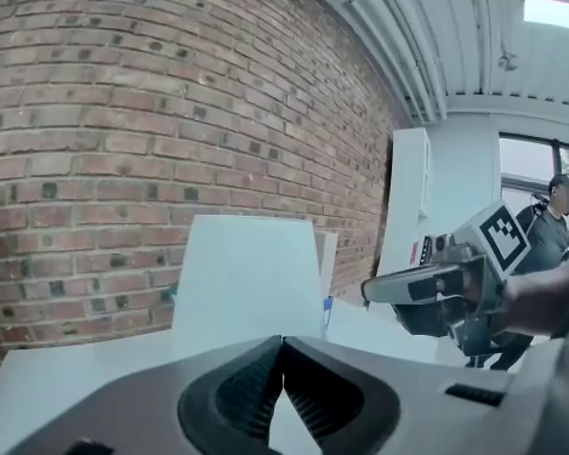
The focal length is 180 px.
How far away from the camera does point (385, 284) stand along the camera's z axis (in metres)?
0.17

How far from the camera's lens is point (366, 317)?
0.64 m

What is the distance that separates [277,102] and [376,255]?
141.3cm

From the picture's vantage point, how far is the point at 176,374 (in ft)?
0.17

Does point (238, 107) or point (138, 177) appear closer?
point (138, 177)

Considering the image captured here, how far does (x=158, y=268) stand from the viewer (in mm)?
428

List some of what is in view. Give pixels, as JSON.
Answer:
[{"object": "lamp", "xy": [245, 285]}]

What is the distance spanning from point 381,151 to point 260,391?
5.332ft

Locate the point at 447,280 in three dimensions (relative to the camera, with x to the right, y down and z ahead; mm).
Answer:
(164, 50, 145)

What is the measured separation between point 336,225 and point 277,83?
2.384 feet

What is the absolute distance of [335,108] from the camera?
867 mm

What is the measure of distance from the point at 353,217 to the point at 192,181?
3.094ft

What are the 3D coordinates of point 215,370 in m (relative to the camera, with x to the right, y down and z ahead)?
(-0.027, 0.056, 0.057)

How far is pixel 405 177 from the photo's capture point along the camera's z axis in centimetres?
128.0

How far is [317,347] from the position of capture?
0.09 m

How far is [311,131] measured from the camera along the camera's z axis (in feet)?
2.50

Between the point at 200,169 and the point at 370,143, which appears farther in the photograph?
the point at 370,143

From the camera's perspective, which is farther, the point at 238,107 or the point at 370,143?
the point at 370,143
